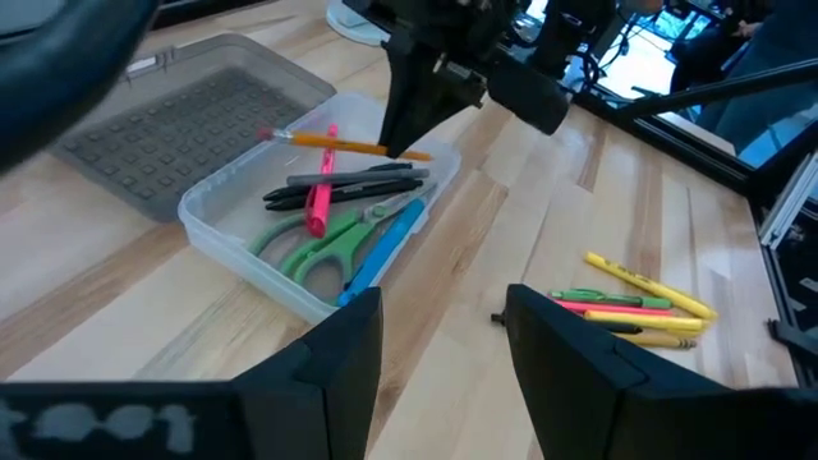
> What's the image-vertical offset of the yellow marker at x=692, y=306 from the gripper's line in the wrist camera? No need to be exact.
down: 6 inches
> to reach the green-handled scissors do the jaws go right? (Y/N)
N
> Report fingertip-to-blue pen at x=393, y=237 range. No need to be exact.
8 inches
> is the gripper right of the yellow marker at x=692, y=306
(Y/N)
N
